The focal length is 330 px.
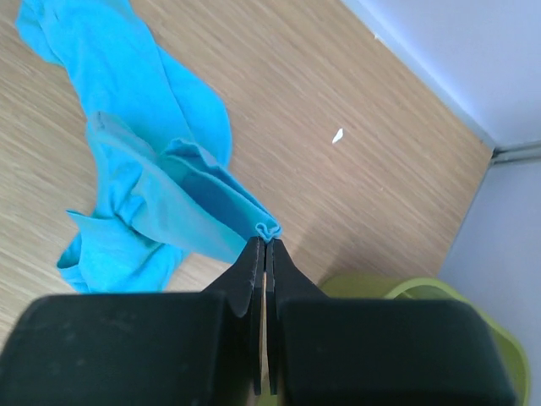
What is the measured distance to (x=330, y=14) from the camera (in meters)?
0.527

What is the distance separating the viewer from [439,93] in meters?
0.610

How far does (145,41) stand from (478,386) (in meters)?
0.478

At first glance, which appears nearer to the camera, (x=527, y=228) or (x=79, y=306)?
(x=79, y=306)

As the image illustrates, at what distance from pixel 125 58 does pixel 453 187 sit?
578 millimetres

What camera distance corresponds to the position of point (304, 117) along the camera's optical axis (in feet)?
1.666

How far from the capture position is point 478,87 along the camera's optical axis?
0.583 meters

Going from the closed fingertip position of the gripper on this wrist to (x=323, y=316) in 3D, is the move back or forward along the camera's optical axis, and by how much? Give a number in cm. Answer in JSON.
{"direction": "back", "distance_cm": 11.6}

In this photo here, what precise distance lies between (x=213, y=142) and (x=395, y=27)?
381 millimetres

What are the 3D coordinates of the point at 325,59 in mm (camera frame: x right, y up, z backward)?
(86, 227, -522)

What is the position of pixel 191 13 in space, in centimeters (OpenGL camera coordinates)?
(-11.0, 25.9, -45.0)

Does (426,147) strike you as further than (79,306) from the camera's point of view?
Yes

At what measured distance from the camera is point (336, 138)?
527mm

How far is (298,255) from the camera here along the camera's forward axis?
0.501 metres

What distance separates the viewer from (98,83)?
39.9 centimetres

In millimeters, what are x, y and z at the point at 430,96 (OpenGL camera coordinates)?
(289, 194, -597)

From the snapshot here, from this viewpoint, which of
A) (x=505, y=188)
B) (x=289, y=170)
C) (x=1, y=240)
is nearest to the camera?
(x=1, y=240)

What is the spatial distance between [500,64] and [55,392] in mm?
670

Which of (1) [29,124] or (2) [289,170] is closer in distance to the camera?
(1) [29,124]

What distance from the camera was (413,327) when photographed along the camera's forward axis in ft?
0.108

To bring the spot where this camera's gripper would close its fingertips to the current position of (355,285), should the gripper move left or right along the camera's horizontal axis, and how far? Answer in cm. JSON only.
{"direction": "right", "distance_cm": 11.1}

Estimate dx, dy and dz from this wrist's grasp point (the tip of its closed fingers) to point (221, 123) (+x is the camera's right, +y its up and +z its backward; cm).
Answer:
(-6.6, 12.8, -30.7)

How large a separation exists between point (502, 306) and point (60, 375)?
2.084ft

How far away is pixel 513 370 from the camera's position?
1.422ft

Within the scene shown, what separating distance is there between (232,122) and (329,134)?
0.157m

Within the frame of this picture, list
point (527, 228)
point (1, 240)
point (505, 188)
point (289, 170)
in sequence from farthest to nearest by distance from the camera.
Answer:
point (505, 188) → point (527, 228) → point (289, 170) → point (1, 240)

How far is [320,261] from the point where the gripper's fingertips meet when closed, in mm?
380
